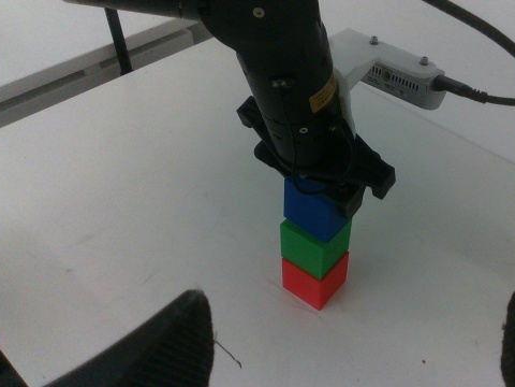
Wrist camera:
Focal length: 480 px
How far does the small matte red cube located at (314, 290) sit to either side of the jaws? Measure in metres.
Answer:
left: 0.026
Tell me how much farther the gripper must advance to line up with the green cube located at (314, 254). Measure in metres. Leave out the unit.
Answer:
0.308
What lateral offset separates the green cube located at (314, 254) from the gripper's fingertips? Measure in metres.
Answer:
left: 0.024
